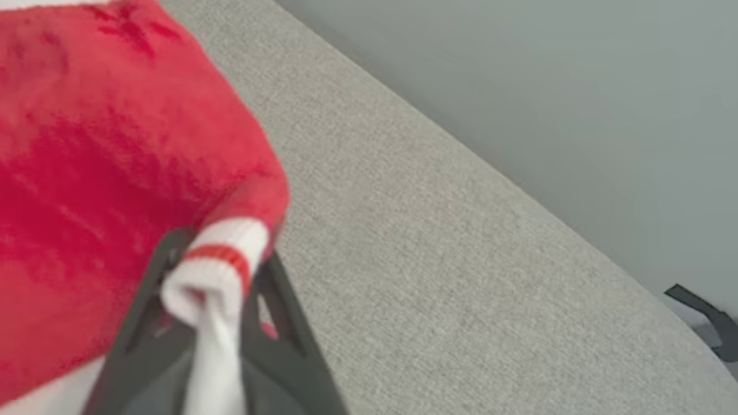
range to point [225, 32]: 299 mm.
point [564, 335] z distance from camera: 352 mm.
farther object (point [418, 334] | point [495, 240]): Point [495, 240].
